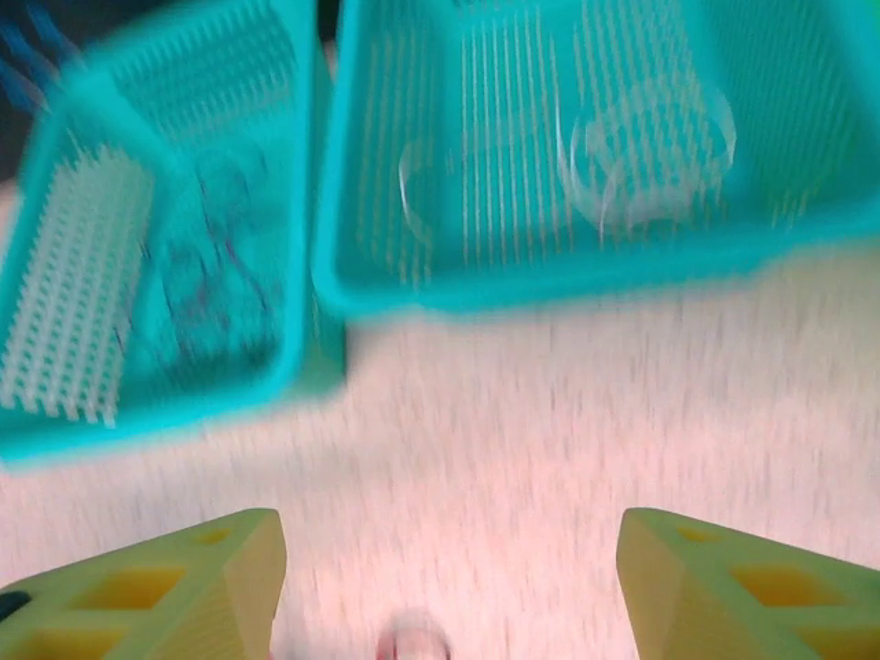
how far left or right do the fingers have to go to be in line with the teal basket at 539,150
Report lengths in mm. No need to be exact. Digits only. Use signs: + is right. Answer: 66
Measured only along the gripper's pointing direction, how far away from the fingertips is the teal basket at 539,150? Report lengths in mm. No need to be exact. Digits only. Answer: 331
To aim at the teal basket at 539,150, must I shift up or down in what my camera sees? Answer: up
